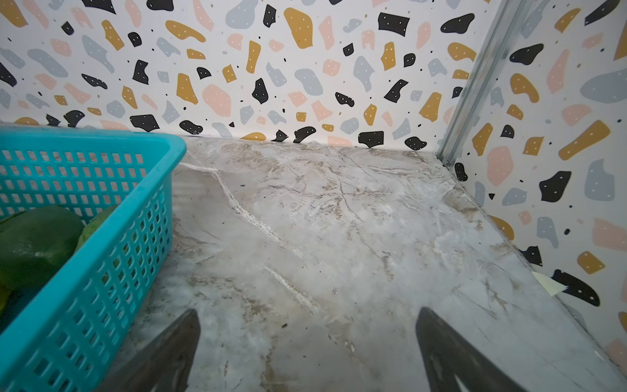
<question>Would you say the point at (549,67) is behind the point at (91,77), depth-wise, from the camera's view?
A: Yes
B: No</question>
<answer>B: No</answer>
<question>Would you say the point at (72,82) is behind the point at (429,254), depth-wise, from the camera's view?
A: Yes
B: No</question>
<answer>A: Yes</answer>
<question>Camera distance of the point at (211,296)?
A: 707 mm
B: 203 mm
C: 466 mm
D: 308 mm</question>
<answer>B: 203 mm</answer>
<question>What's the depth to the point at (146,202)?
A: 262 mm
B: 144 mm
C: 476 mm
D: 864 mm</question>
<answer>B: 144 mm</answer>
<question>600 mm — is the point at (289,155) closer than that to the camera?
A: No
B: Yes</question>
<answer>B: Yes</answer>
